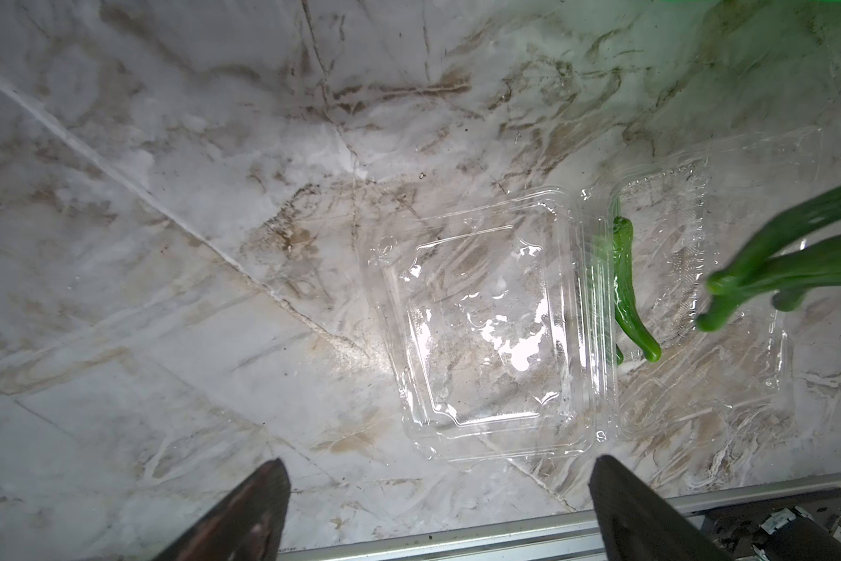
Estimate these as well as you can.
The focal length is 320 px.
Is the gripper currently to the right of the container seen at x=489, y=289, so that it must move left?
no
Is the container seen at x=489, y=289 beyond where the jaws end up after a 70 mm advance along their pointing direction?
yes
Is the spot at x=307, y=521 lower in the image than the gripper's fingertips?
yes
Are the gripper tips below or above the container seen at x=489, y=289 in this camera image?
below
